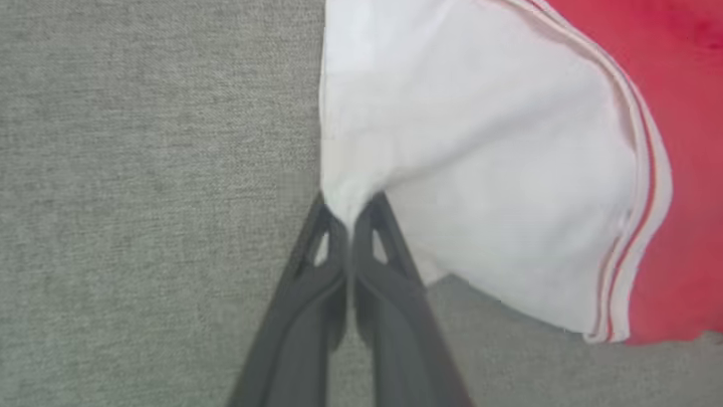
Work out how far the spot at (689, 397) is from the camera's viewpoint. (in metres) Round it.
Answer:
Roughly 0.17 m from the viewpoint.
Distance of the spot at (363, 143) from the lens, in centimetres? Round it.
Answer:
The camera is 15 cm from the spot at (363, 143).
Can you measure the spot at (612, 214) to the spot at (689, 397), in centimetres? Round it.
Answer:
Somewhere around 7 cm.
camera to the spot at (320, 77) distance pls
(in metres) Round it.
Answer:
Maybe 0.17 m.
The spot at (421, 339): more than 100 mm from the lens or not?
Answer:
Nope.
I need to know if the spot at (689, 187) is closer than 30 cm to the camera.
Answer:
Yep.
